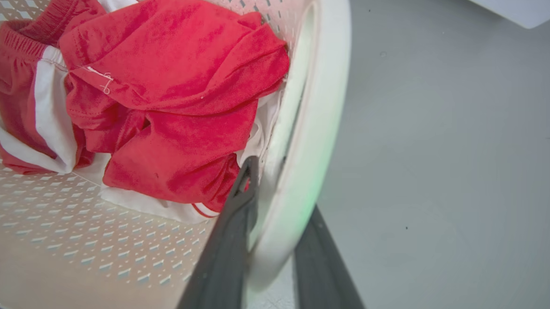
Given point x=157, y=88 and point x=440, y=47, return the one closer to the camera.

Of the two, point x=157, y=88 and point x=440, y=47, the one nearest the camera is point x=157, y=88.

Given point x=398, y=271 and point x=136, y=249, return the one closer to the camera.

Of the two, point x=398, y=271 and point x=136, y=249, the one nearest the camera is point x=136, y=249.

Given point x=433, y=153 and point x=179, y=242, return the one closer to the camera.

Of the two, point x=433, y=153 and point x=179, y=242, the one nearest the camera is point x=179, y=242.

